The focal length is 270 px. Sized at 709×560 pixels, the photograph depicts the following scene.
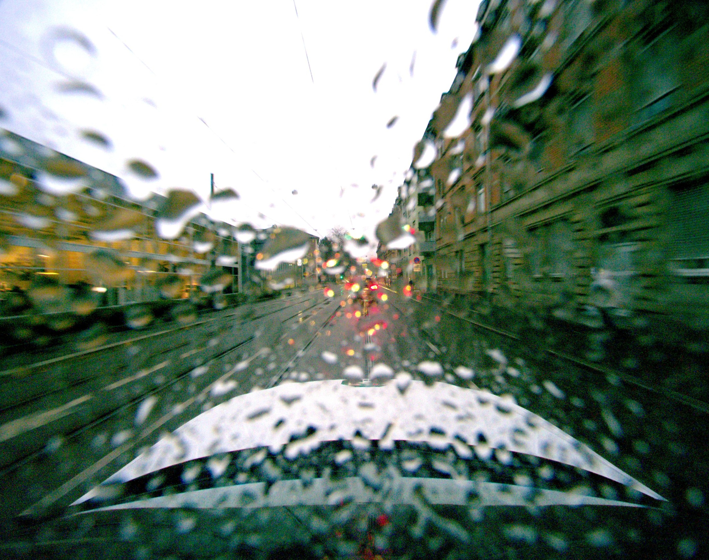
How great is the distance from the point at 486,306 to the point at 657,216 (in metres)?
4.55

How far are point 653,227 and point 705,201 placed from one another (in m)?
0.87

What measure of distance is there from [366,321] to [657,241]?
506 inches

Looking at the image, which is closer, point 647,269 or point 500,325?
point 647,269

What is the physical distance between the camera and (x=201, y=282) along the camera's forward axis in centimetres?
2748

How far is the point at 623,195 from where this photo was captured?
6.89 m

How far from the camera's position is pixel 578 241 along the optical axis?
324 inches

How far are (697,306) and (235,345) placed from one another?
9.98m

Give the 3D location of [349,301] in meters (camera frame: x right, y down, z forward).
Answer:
(-0.60, 1.44, 16.77)

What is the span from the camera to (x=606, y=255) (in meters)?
7.74

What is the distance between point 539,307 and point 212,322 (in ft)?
41.2

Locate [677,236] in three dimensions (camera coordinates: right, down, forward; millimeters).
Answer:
(7107, -914, 5920)

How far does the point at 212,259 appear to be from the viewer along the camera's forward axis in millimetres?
22591

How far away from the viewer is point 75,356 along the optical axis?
230 inches

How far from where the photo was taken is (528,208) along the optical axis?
10.4 metres

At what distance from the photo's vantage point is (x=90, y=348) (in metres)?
6.53

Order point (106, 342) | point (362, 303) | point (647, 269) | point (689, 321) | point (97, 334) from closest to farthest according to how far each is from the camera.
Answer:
point (689, 321) < point (647, 269) < point (106, 342) < point (97, 334) < point (362, 303)

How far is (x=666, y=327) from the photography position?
19.3 feet

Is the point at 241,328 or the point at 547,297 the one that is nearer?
the point at 241,328

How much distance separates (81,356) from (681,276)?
1306 centimetres

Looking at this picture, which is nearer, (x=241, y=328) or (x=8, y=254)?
(x=241, y=328)

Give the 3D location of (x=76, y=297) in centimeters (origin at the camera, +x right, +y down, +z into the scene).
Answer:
(-1379, 89, 1292)

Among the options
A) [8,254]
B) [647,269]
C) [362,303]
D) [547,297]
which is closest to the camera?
[647,269]
